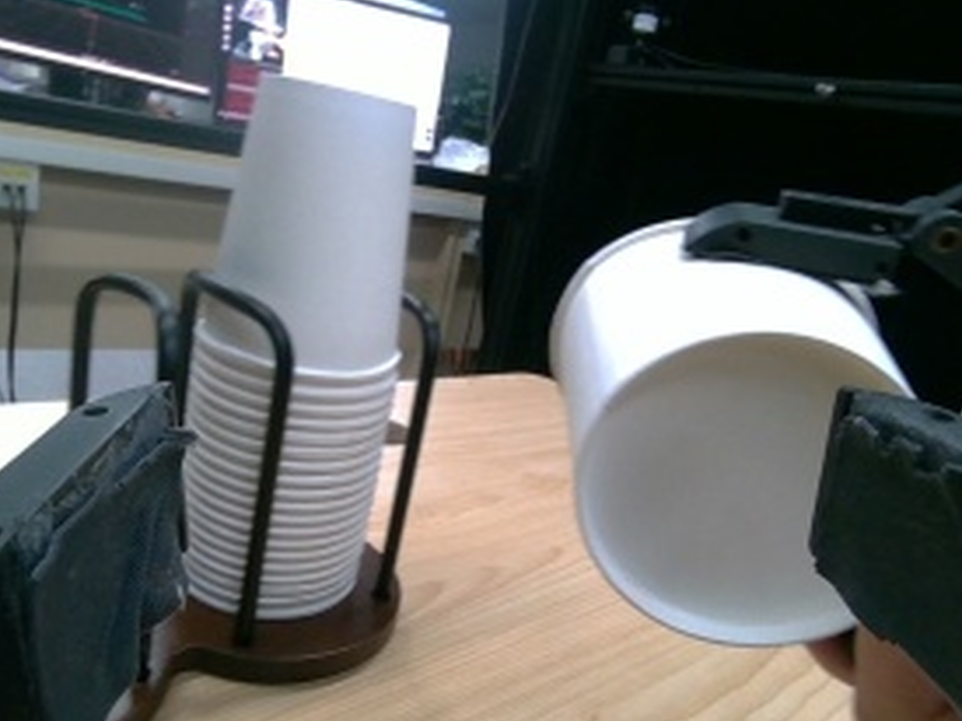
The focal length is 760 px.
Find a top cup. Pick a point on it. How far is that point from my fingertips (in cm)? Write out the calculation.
Where the fingertips would meet: pixel (487, 464), depth ≈ 11.4 cm
Top cup: pixel (313, 250), depth ≈ 24.2 cm
Ahead = object depth − fingertip depth = 24.2 − 11.4 = 12.8 cm
Right of the fingertips ≈ -4.5 cm
Down from the fingertips ≈ -6.0 cm
Total distance = √(ahead² + right² + down²) = √(12.8² + (-4.5)² + (-6.0)²) = 14.8 cm
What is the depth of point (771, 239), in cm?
15.1
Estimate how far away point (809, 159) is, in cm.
113.8
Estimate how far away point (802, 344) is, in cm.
12.9
